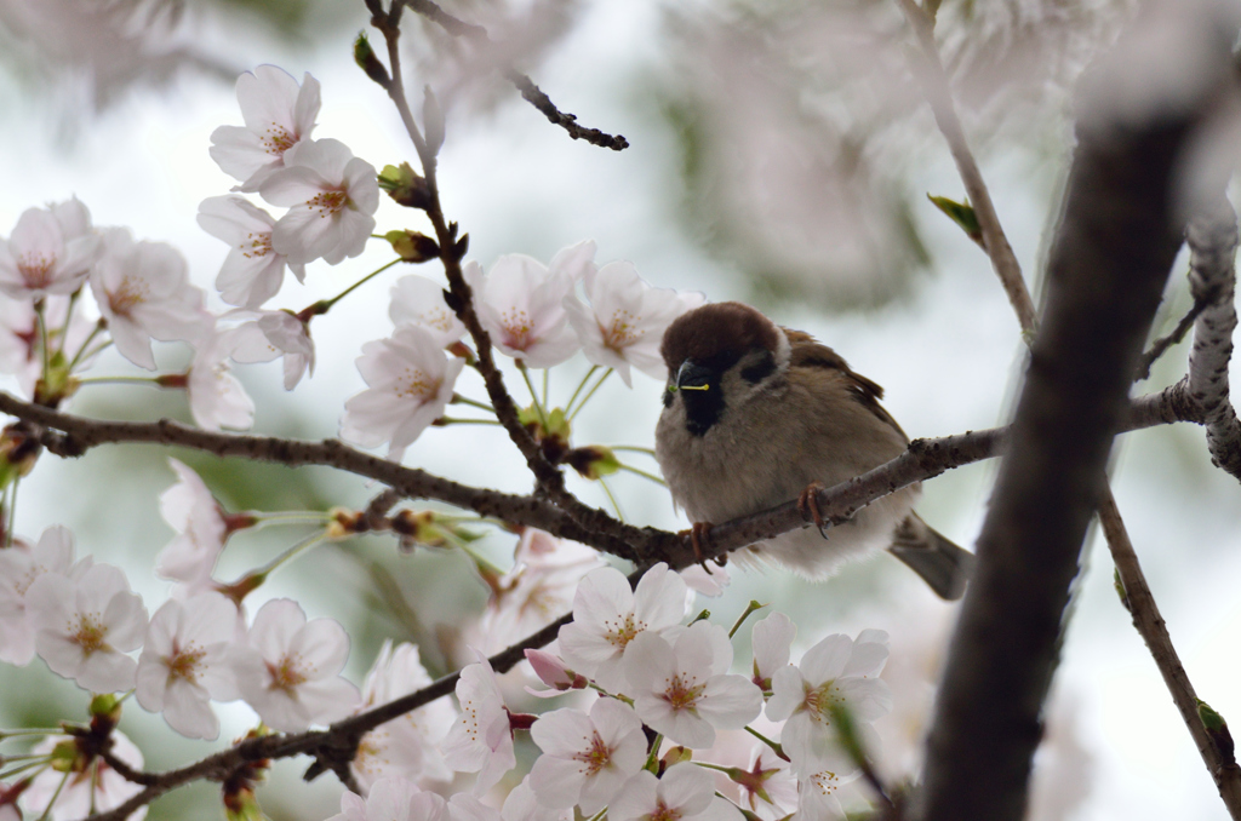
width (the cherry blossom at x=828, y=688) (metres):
0.034
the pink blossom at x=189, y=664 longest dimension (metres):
0.035
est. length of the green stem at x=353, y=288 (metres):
0.025
